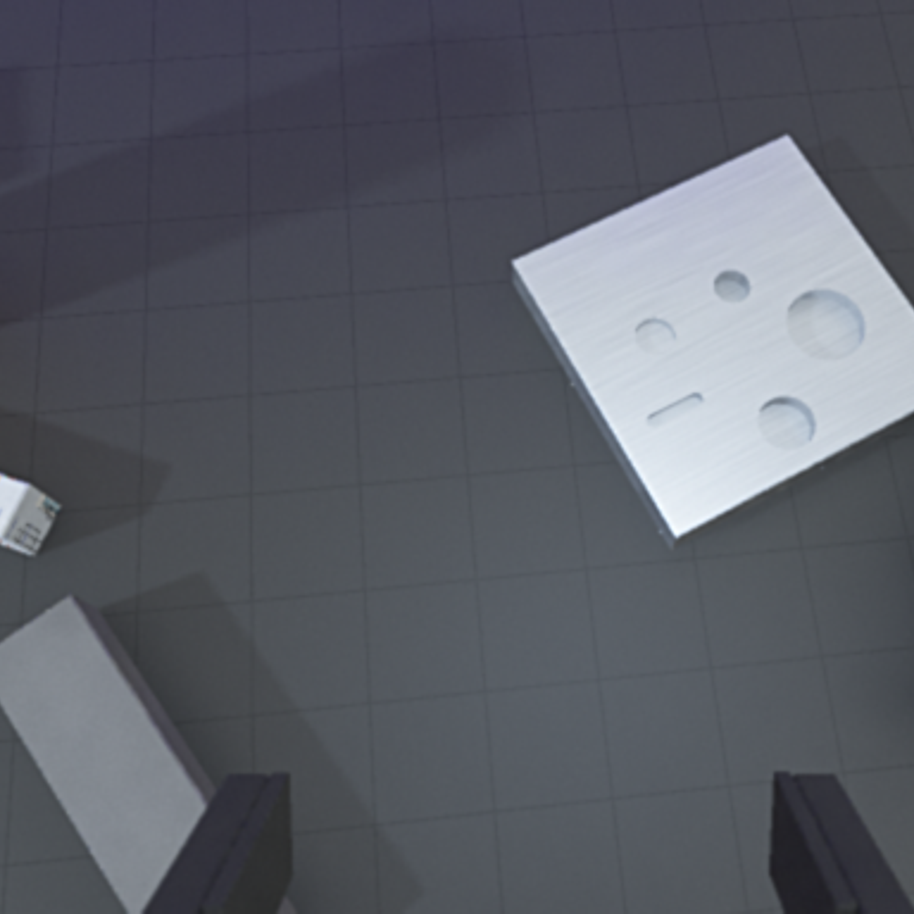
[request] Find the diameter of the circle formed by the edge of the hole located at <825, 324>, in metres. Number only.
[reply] 0.028
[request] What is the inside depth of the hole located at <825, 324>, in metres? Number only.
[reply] 0.007
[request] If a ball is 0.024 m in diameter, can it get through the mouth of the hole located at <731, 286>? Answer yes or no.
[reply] No.
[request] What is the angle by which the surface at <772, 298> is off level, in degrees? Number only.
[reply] 0
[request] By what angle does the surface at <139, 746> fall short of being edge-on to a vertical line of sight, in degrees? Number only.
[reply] 90
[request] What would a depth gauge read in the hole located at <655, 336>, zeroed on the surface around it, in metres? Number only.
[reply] 0.003
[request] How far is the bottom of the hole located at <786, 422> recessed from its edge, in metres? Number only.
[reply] 0.007
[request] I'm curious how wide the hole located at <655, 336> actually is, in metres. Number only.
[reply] 0.014
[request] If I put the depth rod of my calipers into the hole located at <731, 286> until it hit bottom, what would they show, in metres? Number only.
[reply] 0.007
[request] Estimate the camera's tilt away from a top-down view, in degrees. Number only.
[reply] 20
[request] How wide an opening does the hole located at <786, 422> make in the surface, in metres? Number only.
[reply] 0.020
